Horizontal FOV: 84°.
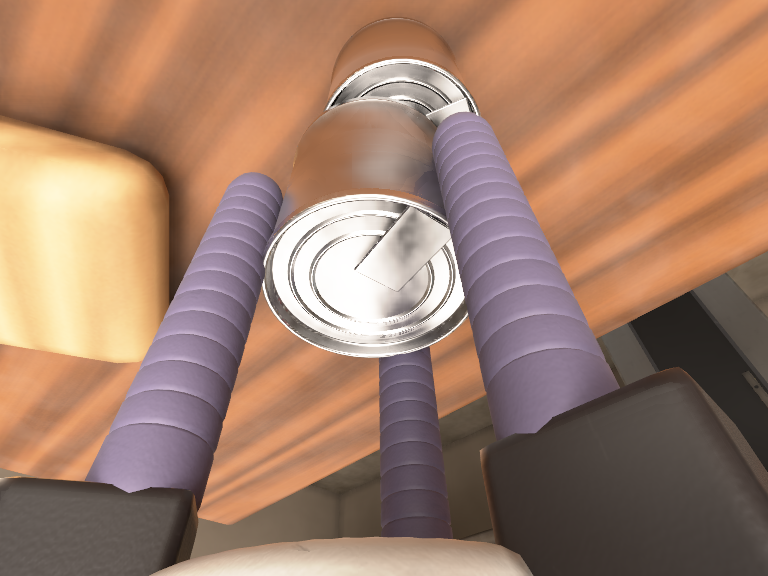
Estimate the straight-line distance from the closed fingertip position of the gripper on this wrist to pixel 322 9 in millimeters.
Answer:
93

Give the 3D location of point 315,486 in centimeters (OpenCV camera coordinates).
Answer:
(-39.2, 113.6, 241.9)

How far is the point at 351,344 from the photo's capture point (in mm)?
131

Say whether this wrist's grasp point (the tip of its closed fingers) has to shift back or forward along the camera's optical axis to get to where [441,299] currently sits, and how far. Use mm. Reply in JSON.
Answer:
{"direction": "back", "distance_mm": 20}

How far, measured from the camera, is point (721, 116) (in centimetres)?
20.1

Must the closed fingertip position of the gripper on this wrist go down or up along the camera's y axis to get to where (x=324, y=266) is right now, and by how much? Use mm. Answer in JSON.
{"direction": "down", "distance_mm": 20}

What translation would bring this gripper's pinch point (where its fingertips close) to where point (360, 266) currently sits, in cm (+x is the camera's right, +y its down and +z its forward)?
(-0.2, 2.0, -3.2)

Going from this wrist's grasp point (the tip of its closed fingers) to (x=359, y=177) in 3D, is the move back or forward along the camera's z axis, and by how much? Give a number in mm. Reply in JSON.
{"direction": "back", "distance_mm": 40}

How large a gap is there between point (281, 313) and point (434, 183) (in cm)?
5.4

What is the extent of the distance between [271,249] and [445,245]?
0.139ft

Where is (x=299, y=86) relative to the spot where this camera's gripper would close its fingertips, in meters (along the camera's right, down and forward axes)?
(-0.034, -0.064, 0.050)

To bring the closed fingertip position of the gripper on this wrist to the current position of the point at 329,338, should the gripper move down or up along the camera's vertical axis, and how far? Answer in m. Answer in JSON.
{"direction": "down", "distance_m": 0.041}

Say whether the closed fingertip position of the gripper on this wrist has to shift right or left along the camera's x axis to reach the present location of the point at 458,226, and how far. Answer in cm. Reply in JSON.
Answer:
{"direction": "right", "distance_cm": 1.8}

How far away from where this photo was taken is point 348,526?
2327 mm

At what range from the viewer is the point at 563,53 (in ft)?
0.595

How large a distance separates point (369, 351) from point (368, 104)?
3.01 inches

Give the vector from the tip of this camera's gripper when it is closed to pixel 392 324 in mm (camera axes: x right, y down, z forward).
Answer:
(6, 37, -13)

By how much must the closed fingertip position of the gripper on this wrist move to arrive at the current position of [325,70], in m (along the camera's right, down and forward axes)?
(-0.022, -0.069, 0.045)

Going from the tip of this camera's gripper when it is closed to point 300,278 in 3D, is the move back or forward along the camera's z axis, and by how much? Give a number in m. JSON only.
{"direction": "back", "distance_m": 0.026}

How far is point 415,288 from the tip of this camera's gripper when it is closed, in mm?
37
